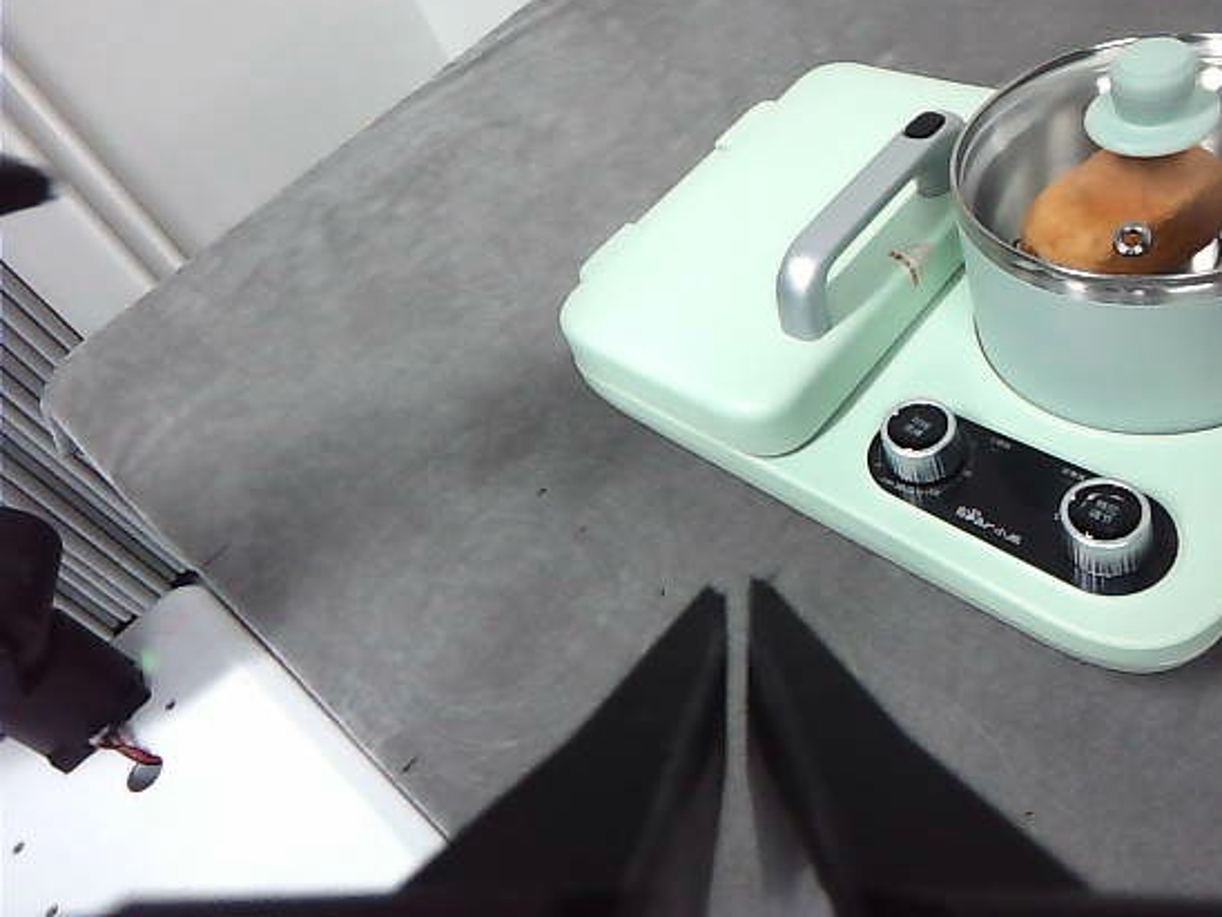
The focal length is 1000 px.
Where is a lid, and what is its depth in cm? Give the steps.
Position in the image: (1162, 132)
Endpoints: (1154, 39), (1177, 296)
Size in the image = √((1177 − 1154)² + (296 − 39)²) = 258 px
Actual size ≈ 9.9 cm
Depth = focal length × actual size / size in the image = 1000 × 9.9 / 258 = 38.4 cm
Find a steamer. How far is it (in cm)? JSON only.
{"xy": [1162, 351], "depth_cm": 38.4}
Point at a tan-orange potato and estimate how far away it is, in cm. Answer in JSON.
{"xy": [1116, 201], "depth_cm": 40.0}
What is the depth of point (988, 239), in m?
0.40
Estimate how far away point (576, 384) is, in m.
0.63
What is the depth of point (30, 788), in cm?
54.0
